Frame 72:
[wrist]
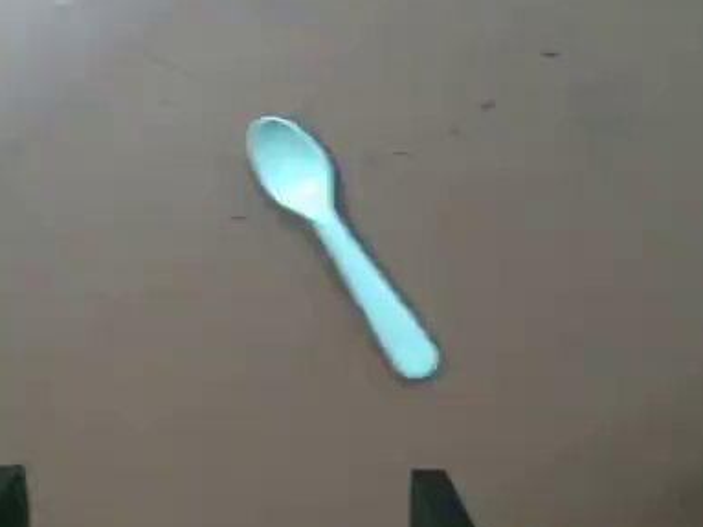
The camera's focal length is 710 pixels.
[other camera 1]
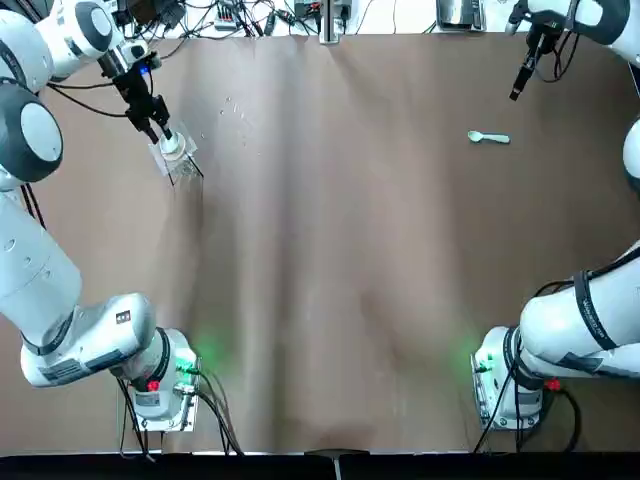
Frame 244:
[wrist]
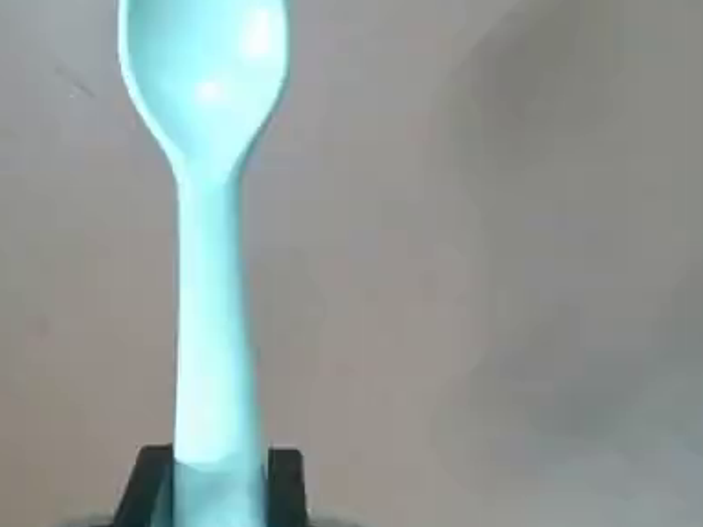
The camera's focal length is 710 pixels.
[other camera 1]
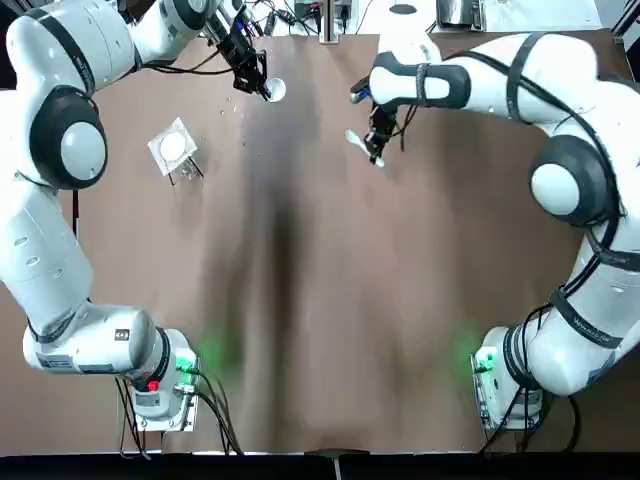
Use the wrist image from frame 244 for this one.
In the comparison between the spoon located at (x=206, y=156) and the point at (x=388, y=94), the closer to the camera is the spoon located at (x=206, y=156).
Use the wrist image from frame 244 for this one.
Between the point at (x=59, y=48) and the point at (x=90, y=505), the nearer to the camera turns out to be the point at (x=59, y=48).
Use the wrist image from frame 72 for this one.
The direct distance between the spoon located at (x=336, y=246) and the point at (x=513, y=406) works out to 126 mm.
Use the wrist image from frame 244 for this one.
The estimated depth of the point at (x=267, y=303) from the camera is 268 mm.
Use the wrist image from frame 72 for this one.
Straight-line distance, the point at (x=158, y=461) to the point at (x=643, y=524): 264 mm.
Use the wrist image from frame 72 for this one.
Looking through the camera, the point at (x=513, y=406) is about 387 mm away.
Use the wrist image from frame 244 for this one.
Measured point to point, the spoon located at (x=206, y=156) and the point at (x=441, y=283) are 140 mm apart.
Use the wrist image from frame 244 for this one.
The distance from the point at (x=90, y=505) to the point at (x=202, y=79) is 251 mm.
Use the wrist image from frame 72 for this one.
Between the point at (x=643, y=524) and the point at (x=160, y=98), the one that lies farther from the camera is the point at (x=643, y=524).
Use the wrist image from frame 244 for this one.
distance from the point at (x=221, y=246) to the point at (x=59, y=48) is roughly 166 mm
